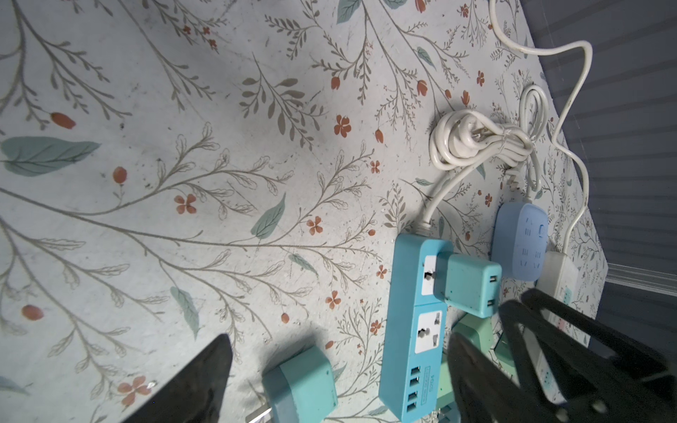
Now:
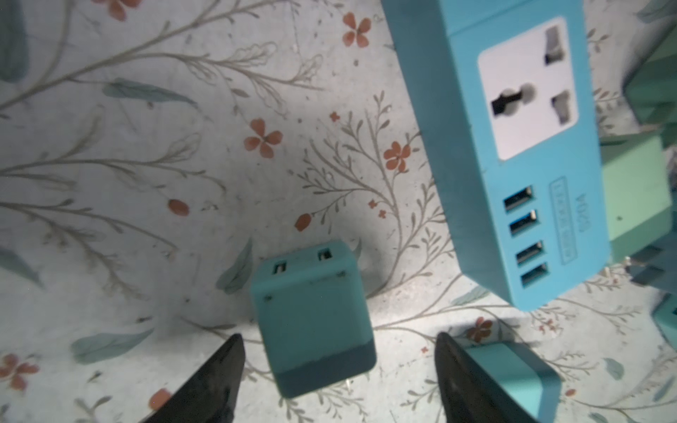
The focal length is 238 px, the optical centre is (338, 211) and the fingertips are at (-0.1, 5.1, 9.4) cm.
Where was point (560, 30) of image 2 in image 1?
[440, 314]
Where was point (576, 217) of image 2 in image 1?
[429, 384]
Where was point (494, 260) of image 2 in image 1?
[399, 394]
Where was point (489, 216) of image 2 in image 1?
[405, 373]
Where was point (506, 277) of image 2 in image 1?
[402, 404]
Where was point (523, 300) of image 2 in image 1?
[404, 418]
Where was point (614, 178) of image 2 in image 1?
[443, 370]
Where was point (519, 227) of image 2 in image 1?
[412, 382]
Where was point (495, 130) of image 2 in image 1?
[416, 341]
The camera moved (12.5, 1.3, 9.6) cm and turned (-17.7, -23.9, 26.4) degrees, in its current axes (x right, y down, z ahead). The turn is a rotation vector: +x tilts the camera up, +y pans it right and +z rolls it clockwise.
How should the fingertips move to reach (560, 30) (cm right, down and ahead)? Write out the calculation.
Same point in image 1: (440, 314)
Lens distortion: small, but non-square pixels can throw off triangulation
Estimated depth ~ 7.8 cm
Right of the camera ~ 7.2 cm
Down from the camera ~ -5.5 cm
Offset = (right, down, depth) - fingertips = (7.2, -5.5, 7.8) - (-0.1, 5.1, 9.4) = (7.3, -10.6, -1.6) cm
Between the fingers? no
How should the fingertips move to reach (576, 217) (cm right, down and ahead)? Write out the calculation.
Same point in image 1: (429, 384)
Lens distortion: small, but non-square pixels can throw off triangulation
Estimated depth ~ 9.3 cm
Right of the camera = (x - centre x) * depth / focal length = (576 - 338) * 9.3 / 238 = 9.3 cm
Down from the camera = (y - centre y) * depth / focal length = (217 - 211) * 9.3 / 238 = 0.2 cm
Offset = (right, down, depth) - fingertips = (9.3, 0.2, 9.3) - (-0.1, 5.1, 9.4) = (9.4, -4.9, -0.1) cm
Between the fingers? no
